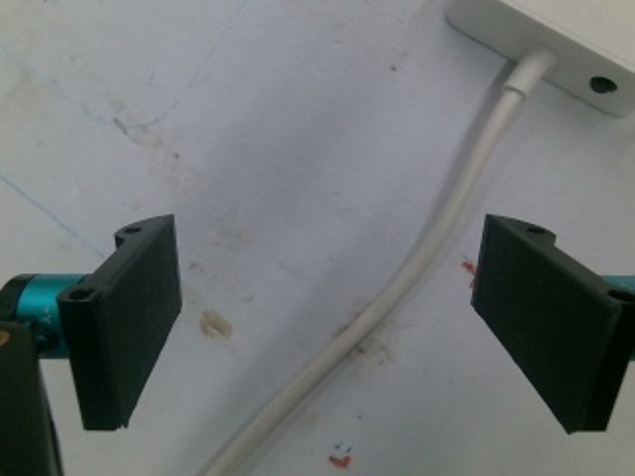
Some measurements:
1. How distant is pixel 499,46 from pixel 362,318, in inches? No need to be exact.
5 in
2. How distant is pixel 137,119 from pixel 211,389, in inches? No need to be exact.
5 in
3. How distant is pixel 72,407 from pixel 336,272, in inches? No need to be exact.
6 in
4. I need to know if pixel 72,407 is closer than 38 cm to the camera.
Yep
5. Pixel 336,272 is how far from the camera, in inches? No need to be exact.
7 in
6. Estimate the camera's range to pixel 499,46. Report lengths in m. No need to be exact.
0.18 m
